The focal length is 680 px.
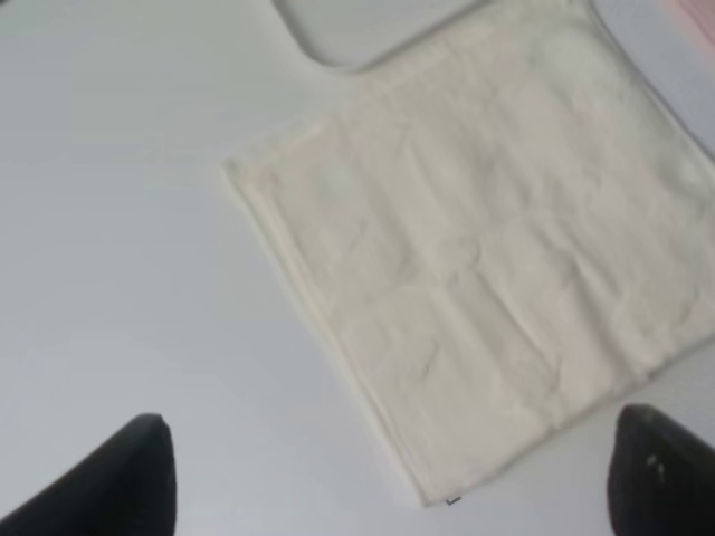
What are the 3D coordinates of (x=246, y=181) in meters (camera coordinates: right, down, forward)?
(-0.072, -0.054, 0.444)

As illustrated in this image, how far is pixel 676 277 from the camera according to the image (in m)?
0.396

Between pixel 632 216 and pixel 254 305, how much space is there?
0.235m

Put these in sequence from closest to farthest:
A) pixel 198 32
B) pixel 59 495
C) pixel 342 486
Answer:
pixel 59 495, pixel 342 486, pixel 198 32

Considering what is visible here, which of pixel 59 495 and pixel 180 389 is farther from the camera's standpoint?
pixel 180 389

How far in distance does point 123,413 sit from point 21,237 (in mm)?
140

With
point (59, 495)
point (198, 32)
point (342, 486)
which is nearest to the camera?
point (59, 495)

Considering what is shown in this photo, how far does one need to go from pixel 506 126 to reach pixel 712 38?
5.47 inches

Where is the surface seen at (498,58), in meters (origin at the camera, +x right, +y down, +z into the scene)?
(0.092, -0.133, 0.443)

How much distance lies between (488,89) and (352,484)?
0.845 ft

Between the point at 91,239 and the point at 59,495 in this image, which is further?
the point at 91,239

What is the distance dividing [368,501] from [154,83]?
1.012ft

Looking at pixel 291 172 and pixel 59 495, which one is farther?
pixel 291 172

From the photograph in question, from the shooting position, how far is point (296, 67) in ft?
1.510

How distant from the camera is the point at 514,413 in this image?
0.388 meters

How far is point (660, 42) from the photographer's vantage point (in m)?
0.432

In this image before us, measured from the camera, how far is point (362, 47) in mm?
457

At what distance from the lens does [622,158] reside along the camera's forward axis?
0.417m

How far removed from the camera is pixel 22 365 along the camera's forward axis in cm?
43.2

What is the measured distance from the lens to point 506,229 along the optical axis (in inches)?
16.31

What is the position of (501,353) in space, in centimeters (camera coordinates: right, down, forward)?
(8.4, 5.2, 39.7)

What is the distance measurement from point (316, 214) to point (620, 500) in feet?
1.125

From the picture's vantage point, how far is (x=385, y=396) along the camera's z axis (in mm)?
400
